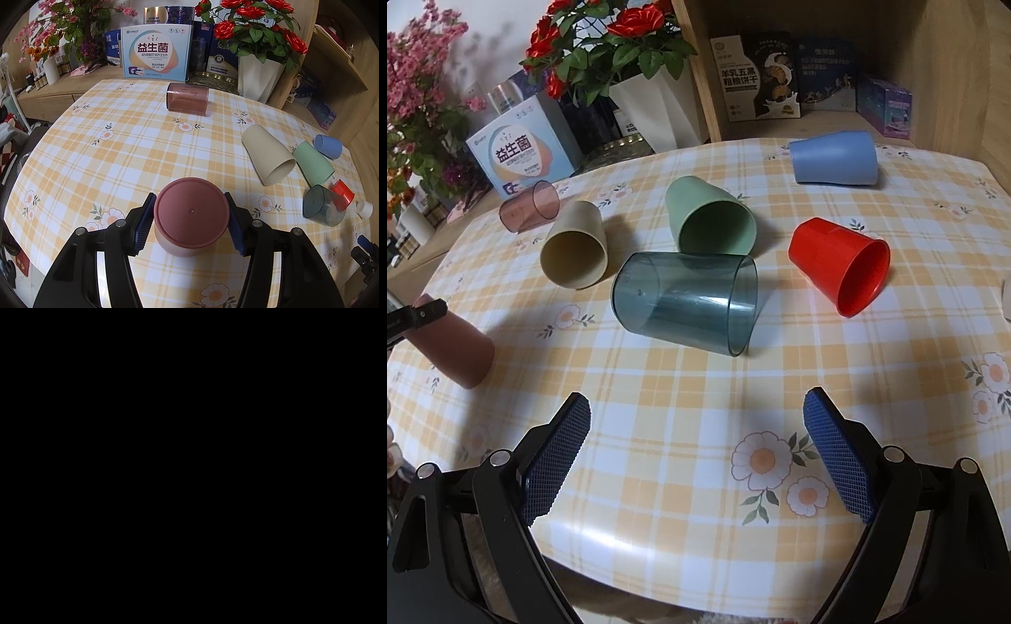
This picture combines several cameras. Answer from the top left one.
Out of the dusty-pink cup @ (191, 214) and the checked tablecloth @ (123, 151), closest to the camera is the dusty-pink cup.
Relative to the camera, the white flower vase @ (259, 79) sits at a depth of 38 cm.
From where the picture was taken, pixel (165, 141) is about 27 cm away.
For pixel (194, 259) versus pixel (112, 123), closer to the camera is pixel (194, 259).
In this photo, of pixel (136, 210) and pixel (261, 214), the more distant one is pixel (261, 214).
